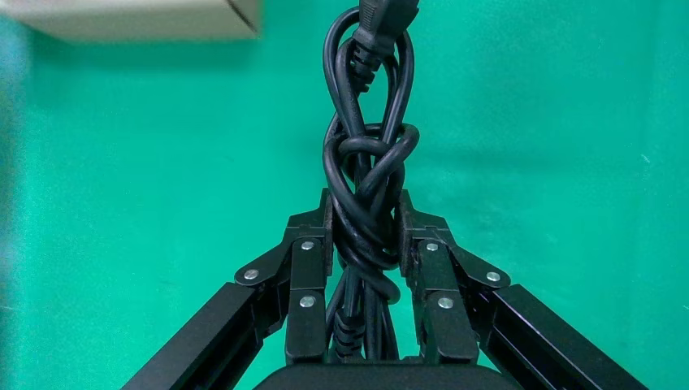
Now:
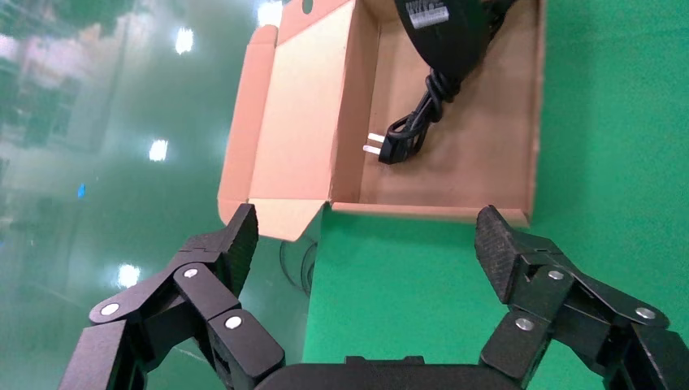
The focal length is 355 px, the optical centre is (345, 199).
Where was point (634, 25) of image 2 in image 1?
out of view
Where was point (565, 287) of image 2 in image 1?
on the gripper
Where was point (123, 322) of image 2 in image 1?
on the gripper
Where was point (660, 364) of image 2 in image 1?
on the gripper
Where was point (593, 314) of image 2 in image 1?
on the gripper
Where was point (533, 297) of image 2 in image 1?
on the gripper
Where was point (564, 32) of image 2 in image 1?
out of view
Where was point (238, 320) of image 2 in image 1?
on the gripper
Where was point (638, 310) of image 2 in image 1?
on the gripper
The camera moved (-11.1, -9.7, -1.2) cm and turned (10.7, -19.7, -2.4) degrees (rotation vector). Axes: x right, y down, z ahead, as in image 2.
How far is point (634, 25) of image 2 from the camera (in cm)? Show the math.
Same point in image 1: out of view, so can't triangulate
Estimated depth ≈ 25.3 cm
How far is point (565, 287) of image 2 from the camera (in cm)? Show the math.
Same point in image 1: it moves with the camera, so can't triangulate
Estimated depth ≈ 9.8 cm
